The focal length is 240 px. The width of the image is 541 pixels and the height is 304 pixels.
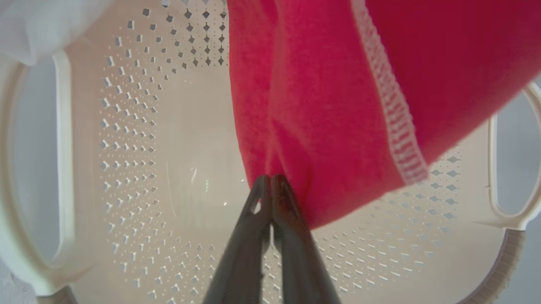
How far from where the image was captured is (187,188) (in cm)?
24.2

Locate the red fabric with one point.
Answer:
(330, 93)

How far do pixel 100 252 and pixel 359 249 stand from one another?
7.82 inches

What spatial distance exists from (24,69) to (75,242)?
0.358 feet

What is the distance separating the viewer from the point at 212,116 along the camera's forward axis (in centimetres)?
24.9

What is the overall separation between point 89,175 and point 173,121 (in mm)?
86

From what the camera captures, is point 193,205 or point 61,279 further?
point 193,205

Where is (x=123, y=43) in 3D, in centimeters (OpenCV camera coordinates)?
(-11.1, -8.2, 17.5)

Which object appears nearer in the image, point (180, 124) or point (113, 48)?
point (113, 48)

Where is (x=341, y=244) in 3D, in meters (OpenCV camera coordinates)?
(0.063, 0.082, 0.215)

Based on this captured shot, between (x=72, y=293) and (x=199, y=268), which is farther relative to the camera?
(x=199, y=268)

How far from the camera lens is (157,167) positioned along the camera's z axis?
226 mm

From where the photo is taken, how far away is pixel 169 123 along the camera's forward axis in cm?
23.5

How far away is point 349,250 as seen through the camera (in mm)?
207

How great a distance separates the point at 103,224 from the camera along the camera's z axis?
0.181 meters

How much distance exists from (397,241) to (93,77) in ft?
0.857

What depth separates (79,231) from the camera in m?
0.162

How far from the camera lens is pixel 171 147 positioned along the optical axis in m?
0.237
